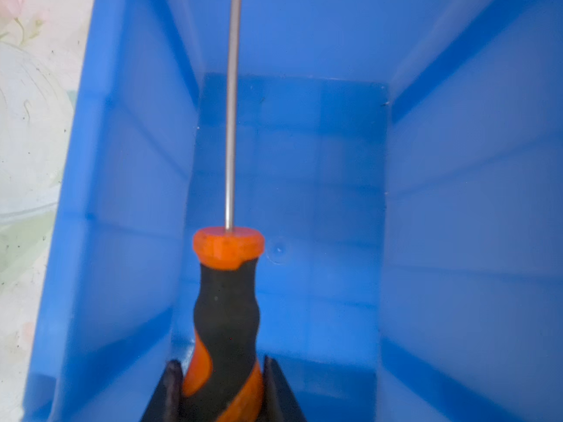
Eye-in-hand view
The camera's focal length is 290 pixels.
What's the range from the camera to the spot at (x=108, y=192)? Use a full sentence.

Along the camera's viewing axis, the spot at (x=108, y=192) is 0.088m out.

What's the as-the-crow-flies distance from the spot at (x=20, y=121) to the spot at (x=492, y=292)? Use a full sentence.

The spot at (x=492, y=292) lies at a distance from the spot at (x=20, y=121) of about 0.285m.

Range to the spot at (x=561, y=287)? Use a full sentence.

Seen from the camera, the spot at (x=561, y=287) lies at a depth of 0.095m.

Compute the depth of the spot at (x=33, y=311) in camera coordinates. Use a full sentence.

The spot at (x=33, y=311) sits 0.170m from the camera.

Could you estimate how far the spot at (x=20, y=121) is from the camera? Use a full sentence.

The spot at (x=20, y=121) appears at a camera distance of 0.182m.

